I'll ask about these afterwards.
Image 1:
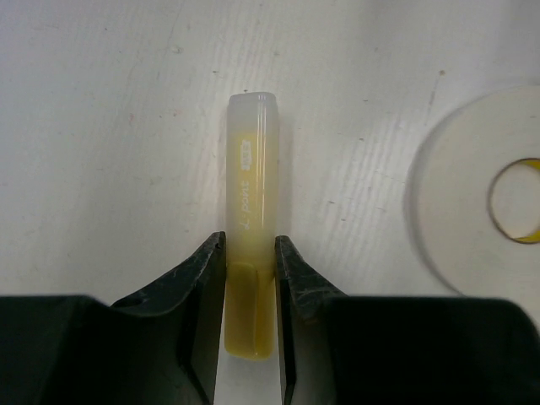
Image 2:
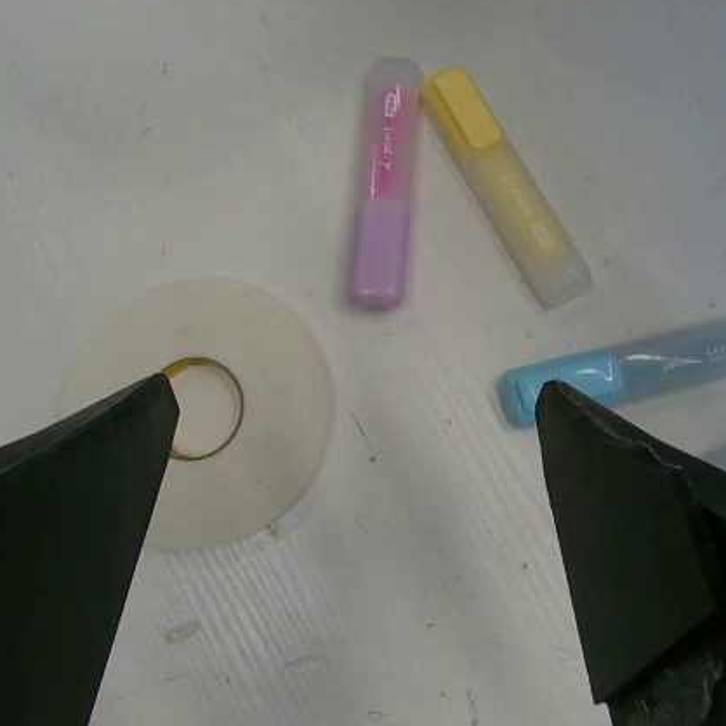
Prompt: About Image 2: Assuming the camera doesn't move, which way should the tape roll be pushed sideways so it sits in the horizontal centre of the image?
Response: right

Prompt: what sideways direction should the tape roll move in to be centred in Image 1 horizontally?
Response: left

